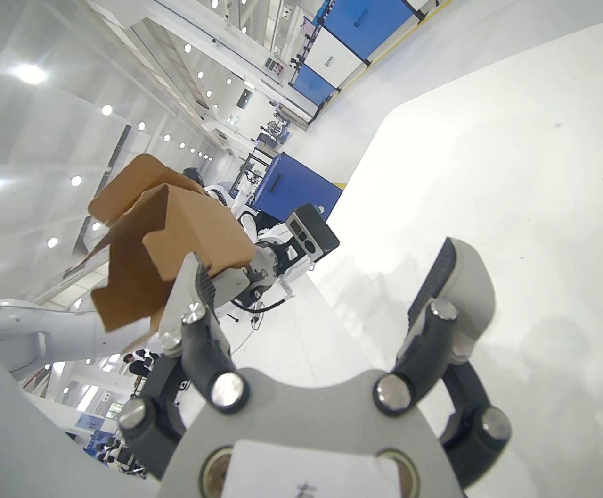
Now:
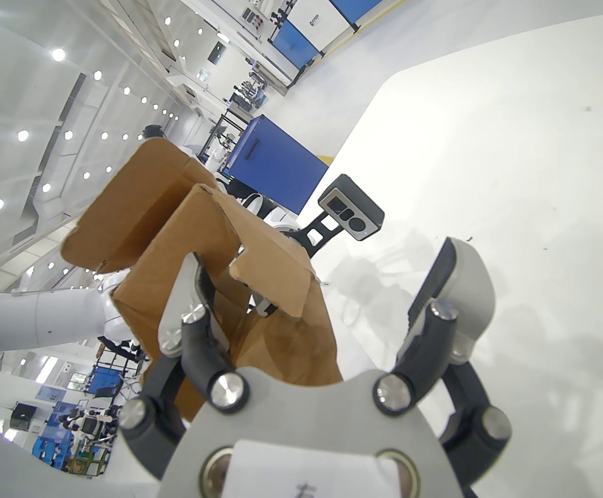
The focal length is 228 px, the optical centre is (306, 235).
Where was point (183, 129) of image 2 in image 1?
[216, 168]
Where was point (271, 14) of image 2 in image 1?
[290, 60]
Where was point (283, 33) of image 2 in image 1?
[301, 75]
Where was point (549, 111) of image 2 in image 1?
[527, 130]
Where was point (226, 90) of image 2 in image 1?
[253, 130]
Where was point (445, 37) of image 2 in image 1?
[454, 62]
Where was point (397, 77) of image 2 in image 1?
[398, 109]
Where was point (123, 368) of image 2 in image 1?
hidden
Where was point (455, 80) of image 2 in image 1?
[447, 109]
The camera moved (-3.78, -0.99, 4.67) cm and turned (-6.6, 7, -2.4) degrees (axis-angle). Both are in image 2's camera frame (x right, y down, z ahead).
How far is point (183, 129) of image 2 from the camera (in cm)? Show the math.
Match in image 1: (216, 168)
Lens distortion: small
Without the rotation = (216, 168) rotated by (6.6, -7, 2.4) degrees = (181, 128)
Parallax in x = 181 − 183 = -2 px, too small to triangulate
Estimated depth ≈ 571.8 cm
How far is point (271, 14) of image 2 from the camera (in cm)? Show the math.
Match in image 1: (290, 60)
Lens distortion: too large to triangulate
Estimated depth ≈ 455.8 cm
